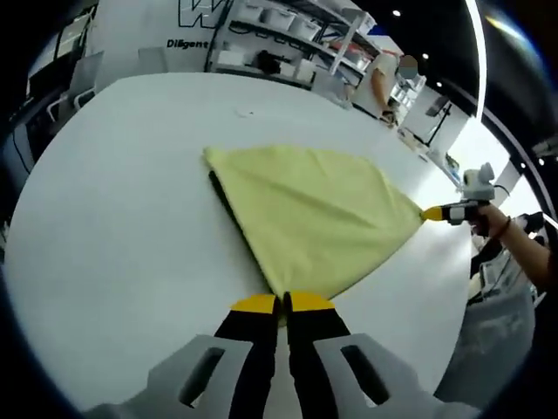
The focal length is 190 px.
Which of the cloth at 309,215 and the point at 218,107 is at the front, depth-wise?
It looks like the cloth at 309,215 is nearer.
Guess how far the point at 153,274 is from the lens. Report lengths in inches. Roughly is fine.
I'd estimate 4 inches.
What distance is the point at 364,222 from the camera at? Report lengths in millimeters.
Maybe 217 millimeters.
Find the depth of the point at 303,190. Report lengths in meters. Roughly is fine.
It's 0.21 meters away.
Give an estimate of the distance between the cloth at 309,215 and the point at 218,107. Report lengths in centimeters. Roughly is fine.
33 centimeters
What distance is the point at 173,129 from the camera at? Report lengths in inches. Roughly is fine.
That's 9 inches.
